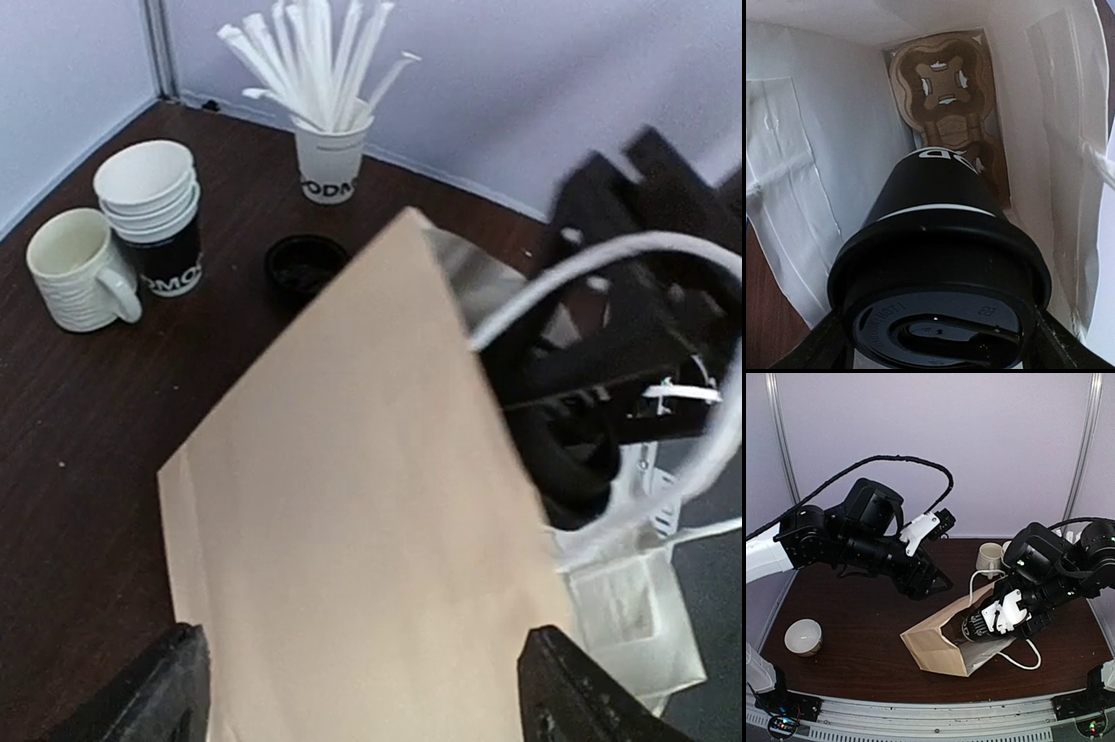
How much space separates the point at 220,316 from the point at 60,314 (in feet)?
0.544

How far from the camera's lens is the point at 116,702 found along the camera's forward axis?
0.060 meters

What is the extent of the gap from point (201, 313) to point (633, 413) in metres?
0.414

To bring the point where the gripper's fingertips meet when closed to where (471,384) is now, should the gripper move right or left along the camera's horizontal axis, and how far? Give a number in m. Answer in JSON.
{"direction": "right", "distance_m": 0.031}

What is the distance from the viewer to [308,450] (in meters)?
0.214

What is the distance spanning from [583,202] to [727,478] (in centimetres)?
47.6

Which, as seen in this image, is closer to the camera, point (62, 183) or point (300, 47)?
point (300, 47)

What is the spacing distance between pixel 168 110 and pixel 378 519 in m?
0.747

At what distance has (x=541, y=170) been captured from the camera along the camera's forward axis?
631 mm

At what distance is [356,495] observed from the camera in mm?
187

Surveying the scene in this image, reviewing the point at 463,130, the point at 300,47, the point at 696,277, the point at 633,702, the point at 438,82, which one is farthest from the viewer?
the point at 463,130

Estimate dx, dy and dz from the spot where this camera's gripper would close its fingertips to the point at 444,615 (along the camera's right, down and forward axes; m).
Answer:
(0.024, 0.019, 0.055)

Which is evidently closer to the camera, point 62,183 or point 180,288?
point 180,288

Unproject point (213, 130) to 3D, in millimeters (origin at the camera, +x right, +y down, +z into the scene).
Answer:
(-219, -340, 658)

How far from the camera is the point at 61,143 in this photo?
590mm

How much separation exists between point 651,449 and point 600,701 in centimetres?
47.0

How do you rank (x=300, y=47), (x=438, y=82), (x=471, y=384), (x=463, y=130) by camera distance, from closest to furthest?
(x=471, y=384), (x=300, y=47), (x=438, y=82), (x=463, y=130)

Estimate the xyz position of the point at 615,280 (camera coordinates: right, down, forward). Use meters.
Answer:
(0.062, -0.023, 0.121)

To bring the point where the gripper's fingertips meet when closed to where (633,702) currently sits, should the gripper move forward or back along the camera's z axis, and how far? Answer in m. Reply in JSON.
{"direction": "back", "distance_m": 0.032}

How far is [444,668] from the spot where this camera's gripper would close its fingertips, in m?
0.066

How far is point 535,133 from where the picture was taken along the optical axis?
23.20 inches

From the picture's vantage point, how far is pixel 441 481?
0.521ft

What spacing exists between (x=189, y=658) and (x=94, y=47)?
2.548 feet

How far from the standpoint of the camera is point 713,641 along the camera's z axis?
1.205 feet

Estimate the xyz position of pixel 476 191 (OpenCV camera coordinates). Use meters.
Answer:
(0.147, -0.247, 0.681)

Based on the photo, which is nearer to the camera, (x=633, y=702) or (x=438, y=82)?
(x=633, y=702)

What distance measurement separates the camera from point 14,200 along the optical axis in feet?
1.828
